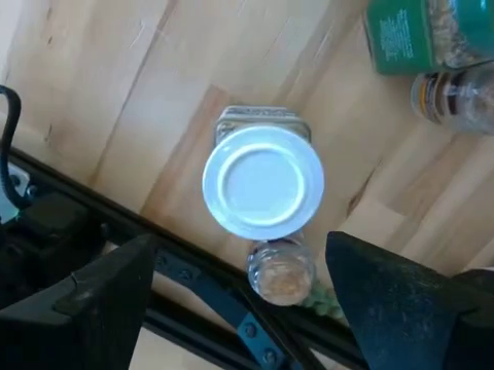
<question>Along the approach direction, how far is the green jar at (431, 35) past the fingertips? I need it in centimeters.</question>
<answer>5.6cm</answer>
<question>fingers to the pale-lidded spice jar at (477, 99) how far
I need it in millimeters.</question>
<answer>132mm</answer>
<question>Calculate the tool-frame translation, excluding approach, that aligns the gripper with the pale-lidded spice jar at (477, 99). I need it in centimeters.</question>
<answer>right: 11.2cm / up: 4.2cm</answer>
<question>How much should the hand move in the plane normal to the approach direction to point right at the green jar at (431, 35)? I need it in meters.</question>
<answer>right: 0.084m / up: 0.068m</answer>
